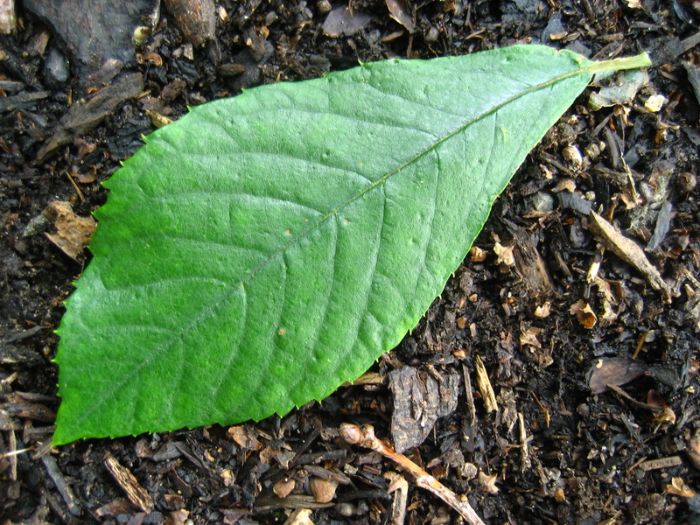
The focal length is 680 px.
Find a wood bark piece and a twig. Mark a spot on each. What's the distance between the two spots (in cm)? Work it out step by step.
Wood bark piece: at (92, 112), depth ≈ 15.9 cm
Twig: at (129, 484), depth ≈ 15.0 cm
Gap in the image plane ≈ 8.5 cm
Depth gap = 15.9 − 15.0 = 0.9 cm
Total distance = √(gap in the image plane² + depth gap²) = √(8.5² + 0.9²) = 8.5 cm
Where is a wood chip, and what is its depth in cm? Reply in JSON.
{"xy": [627, 252], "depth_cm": 17.1}
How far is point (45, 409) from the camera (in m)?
0.149
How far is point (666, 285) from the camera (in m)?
0.171
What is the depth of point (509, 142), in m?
0.157
